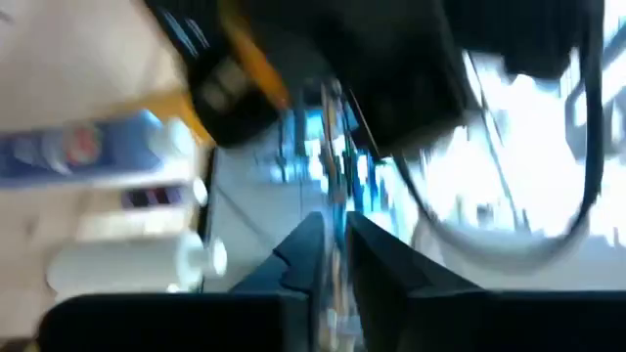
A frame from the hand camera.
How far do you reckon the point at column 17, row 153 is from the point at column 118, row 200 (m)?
It comes to 0.155 m.

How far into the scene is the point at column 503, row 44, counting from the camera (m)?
0.172 m from the camera.

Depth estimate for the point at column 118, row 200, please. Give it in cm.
About 39.3 cm.

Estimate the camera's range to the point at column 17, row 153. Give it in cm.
Roughly 24.7 cm from the viewpoint.

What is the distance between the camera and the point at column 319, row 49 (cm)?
Close to 12.5 cm.

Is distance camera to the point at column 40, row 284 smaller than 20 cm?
no

